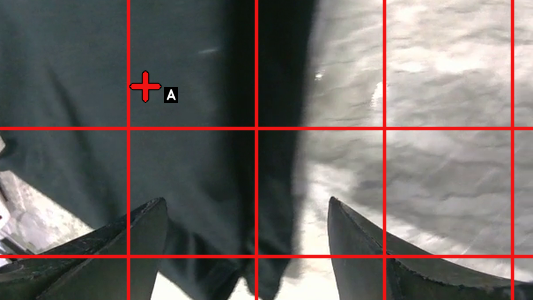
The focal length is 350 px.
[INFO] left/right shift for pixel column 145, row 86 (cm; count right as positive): -4
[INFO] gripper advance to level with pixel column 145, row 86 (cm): 3
